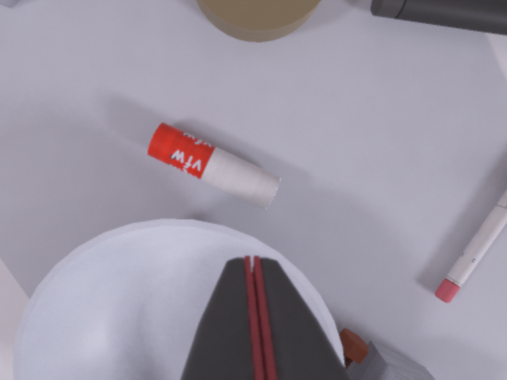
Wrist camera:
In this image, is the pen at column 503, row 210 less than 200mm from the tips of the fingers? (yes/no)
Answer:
yes
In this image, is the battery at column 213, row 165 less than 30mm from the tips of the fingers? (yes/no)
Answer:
no
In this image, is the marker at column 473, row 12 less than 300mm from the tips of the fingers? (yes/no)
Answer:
yes
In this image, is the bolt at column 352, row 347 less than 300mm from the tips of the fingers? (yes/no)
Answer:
yes
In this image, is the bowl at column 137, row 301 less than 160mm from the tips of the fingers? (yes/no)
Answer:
yes
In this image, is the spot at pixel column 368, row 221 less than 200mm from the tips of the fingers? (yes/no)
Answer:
yes
